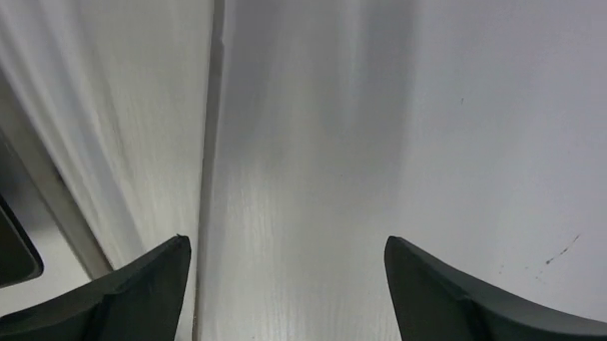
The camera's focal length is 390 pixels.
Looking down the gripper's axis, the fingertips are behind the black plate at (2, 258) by 0.006 meters.
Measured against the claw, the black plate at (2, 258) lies left.
